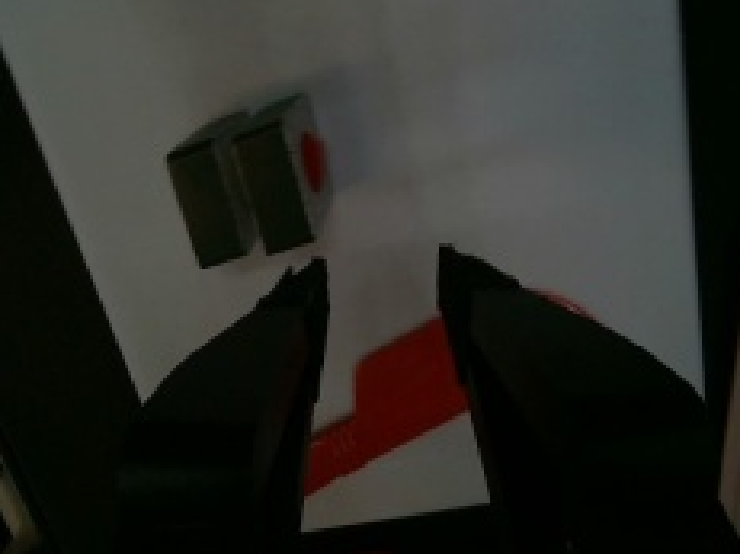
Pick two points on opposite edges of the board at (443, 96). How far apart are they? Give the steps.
Actual size ≈ 26.9 cm
Opposite edges: (36, 125), (682, 80)
Size in the image = √((682 − 36)² + (125 − 80)²) = 648 px
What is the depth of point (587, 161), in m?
0.197
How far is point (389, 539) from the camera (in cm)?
26.9
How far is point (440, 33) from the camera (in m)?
0.191
